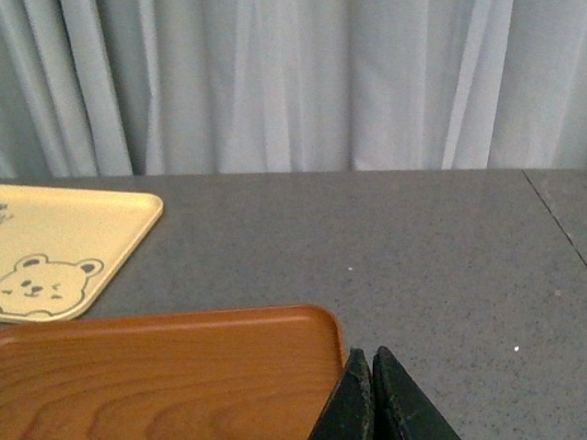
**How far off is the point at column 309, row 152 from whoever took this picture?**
26.9 inches

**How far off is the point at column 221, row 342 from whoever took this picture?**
16.7 inches

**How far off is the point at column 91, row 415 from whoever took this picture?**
14.5 inches

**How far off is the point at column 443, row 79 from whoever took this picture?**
23.5 inches

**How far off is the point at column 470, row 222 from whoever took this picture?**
22.4 inches

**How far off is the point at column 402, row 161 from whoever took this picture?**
26.1 inches

